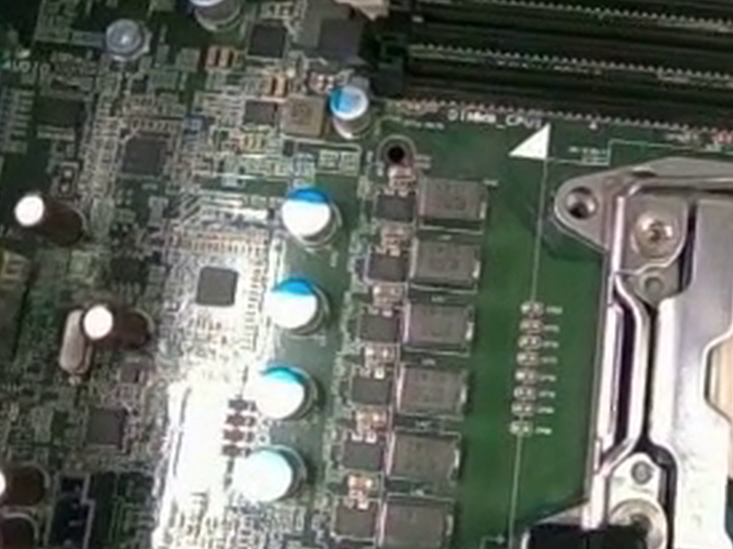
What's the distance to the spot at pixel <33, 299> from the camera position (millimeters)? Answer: Roughly 184 mm from the viewpoint.
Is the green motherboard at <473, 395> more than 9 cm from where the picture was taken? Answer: yep
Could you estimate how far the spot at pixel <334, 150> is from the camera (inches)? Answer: The spot at pixel <334, 150> sits about 7.2 in away.
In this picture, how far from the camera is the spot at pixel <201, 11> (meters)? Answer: Approximately 0.185 m.
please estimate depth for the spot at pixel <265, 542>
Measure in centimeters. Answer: About 17.4 cm from the camera.
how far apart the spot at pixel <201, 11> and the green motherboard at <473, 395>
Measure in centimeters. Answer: The distance is about 8.0 cm.
